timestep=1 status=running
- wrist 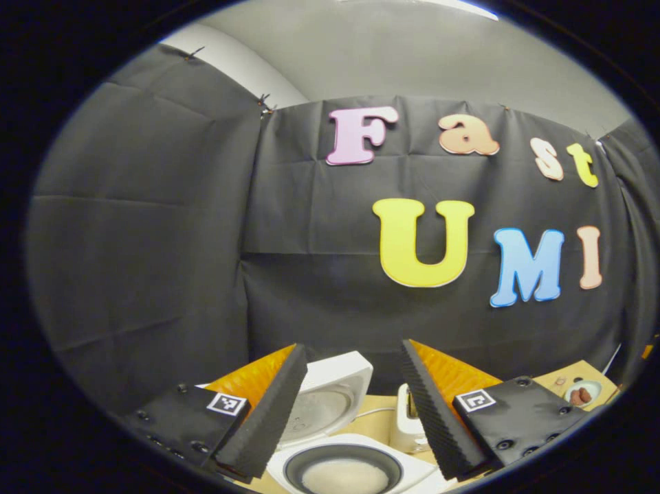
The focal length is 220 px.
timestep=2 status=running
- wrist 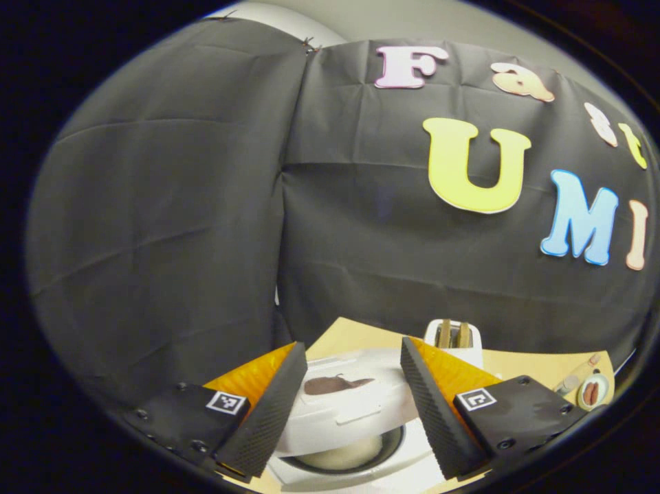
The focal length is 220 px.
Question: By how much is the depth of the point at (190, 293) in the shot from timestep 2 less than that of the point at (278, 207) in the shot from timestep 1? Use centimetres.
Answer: 21.3

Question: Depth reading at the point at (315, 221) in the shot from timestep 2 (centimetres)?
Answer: 79.1

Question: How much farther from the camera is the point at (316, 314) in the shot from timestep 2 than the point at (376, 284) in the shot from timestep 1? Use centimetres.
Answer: 18.7

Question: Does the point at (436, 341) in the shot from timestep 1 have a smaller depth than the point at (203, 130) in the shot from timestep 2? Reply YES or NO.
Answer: NO

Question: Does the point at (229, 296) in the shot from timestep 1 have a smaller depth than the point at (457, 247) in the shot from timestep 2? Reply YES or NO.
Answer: NO

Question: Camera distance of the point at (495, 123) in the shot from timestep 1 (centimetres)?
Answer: 61.0

